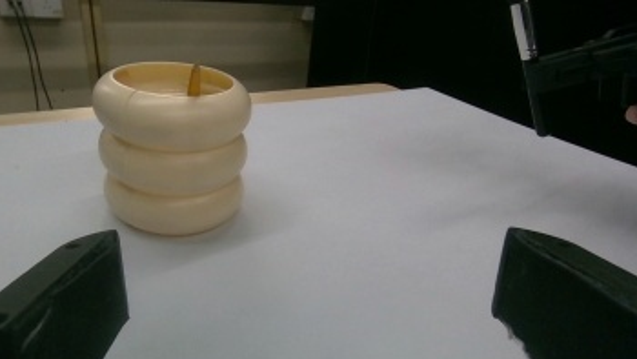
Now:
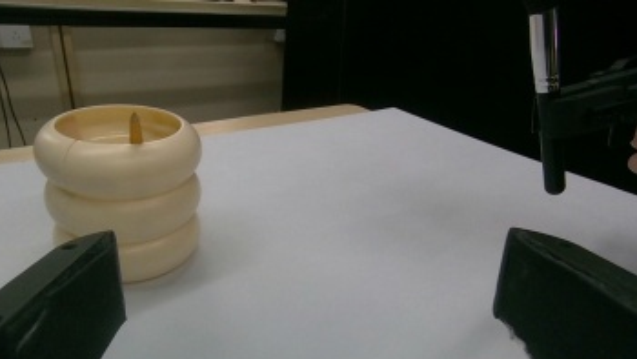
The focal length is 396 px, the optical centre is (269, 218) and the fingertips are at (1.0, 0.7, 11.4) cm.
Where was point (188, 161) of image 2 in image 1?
[239, 118]
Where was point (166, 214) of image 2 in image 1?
[214, 170]
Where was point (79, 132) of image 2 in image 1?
[132, 86]
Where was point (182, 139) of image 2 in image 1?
[236, 95]
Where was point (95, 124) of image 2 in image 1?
[146, 81]
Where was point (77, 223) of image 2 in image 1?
[130, 174]
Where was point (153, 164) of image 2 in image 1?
[208, 118]
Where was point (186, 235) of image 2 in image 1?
[230, 194]
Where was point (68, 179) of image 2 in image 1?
[125, 128]
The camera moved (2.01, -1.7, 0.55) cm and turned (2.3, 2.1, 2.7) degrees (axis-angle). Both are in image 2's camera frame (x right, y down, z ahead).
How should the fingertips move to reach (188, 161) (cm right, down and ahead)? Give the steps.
Same point in image 1: (239, 118)
Lens distortion: small
Without the rotation = (239, 118) rotated by (-2.3, -2.1, -2.7) degrees = (220, 136)
Shift in x = 220 - 188 = 32 px
Pixels from centre = 220 - 269 = -49 px
Depth = (focal length * move right - pixels from centre * move ahead) / shift = (396 * 2.01 - (-49) * 0.55) / 32 = (795.96 - (-26.95)) / 32 = 822.91 / 32 = 25.7 cm
Right of the camera = (x - centre x) * depth / focal length = (188 - 269) * 25.7 / 396 = -5.3 cm
Down from the camera = (y - centre y) * depth / focal length = (161 - 218) * 25.7 / 396 = -3.7 cm
Offset = (right, down, depth) - fingertips = (-5.3, -3.7, 25.7) - (1.0, 0.7, 11.4) = (-6.3, -4.4, 14.3) cm
Between the fingers? no
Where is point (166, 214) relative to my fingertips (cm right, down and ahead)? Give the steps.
Same point in image 1: (214, 170)
Lens distortion: small
Without the rotation = (214, 170) rotated by (-2.3, -2.1, -2.7) degrees = (198, 189)
Shift in x = 198 - 166 = 32 px
Pixels from centre = 198 - 269 = -71 px
Depth = (focal length * move right - pixels from centre * move ahead) / shift = (396 * 2.01 - (-71) * 0.55) / 32 = (795.96 - (-39.05)) / 32 = 835.01 / 32 = 26.1 cm
Right of the camera = (x - centre x) * depth / focal length = (166 - 269) * 26.1 / 396 = -6.8 cm
Down from the camera = (y - centre y) * depth / focal length = (214 - 218) * 26.1 / 396 = -0.3 cm
Offset = (right, down, depth) - fingertips = (-6.8, -0.3, 26.1) - (1.0, 0.7, 11.4) = (-7.8, -1.0, 14.7) cm
Between the fingers? no
